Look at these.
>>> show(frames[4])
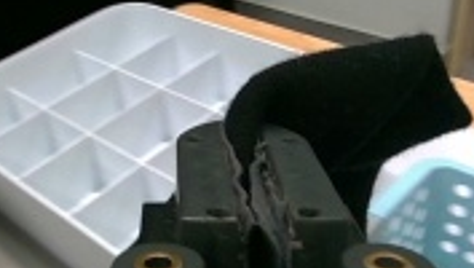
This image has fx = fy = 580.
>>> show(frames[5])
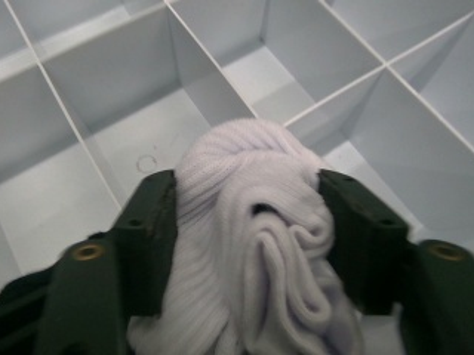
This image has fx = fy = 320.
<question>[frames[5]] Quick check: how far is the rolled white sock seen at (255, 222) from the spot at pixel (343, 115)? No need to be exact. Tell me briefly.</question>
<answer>Estimated: 10 cm.</answer>
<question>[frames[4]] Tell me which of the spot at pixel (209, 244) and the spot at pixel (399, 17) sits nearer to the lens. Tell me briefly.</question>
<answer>Looks like the spot at pixel (209, 244).</answer>
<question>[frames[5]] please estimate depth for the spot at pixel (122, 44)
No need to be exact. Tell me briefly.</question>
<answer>The depth is 15 cm.</answer>
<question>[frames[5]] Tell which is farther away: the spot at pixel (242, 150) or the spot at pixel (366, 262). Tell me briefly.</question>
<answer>The spot at pixel (242, 150), it's more distant.</answer>
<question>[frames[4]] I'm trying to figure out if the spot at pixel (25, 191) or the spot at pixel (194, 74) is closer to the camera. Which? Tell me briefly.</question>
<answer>Should be the spot at pixel (25, 191).</answer>
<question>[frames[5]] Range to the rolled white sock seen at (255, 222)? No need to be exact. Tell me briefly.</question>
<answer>Its depth is about 8 cm.</answer>
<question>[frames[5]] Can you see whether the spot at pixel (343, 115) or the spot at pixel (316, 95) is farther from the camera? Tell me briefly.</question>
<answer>Looks like the spot at pixel (316, 95).</answer>
